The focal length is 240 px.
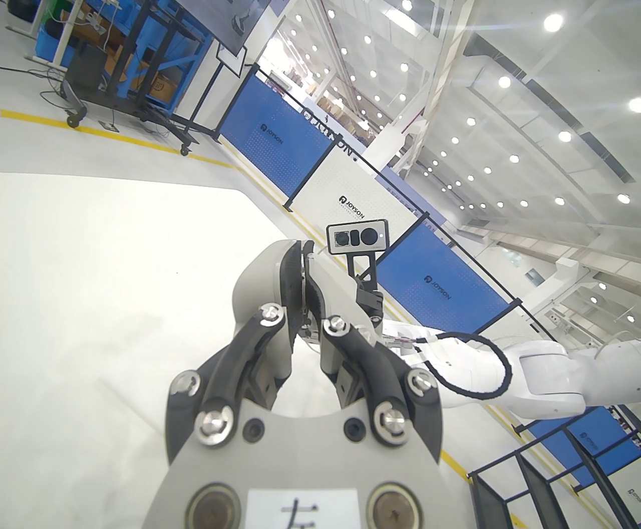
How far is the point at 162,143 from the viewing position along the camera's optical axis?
7.050 ft

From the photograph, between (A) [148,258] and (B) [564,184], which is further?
(B) [564,184]

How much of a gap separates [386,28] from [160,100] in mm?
4362

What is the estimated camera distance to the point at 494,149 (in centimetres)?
471.6

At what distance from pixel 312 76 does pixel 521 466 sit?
752.6cm

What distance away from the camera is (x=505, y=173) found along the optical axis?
4979mm

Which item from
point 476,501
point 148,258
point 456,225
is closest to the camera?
point 148,258

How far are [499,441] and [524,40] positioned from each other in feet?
16.657

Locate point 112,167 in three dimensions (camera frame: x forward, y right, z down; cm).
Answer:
(146.5, -127.6, -62.3)

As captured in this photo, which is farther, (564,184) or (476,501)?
(564,184)

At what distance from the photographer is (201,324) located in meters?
0.306

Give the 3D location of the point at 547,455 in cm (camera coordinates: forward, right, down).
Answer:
(308.3, 343.2, 279.2)

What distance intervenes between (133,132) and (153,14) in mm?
872

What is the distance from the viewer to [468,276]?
2760 millimetres

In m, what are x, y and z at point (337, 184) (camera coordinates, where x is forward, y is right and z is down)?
(2.991, 0.317, -1.004)

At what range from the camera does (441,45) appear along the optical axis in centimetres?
367.9

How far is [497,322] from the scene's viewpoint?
279.8 cm

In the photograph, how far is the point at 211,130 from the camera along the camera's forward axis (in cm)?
318.0

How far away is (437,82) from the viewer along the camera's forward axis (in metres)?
4.032

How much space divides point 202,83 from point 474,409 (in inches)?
195.75

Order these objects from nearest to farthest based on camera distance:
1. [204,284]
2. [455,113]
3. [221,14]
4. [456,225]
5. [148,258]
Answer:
[148,258] < [204,284] < [221,14] < [455,113] < [456,225]

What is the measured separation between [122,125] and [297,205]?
6.400 ft

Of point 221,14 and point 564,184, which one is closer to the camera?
point 221,14
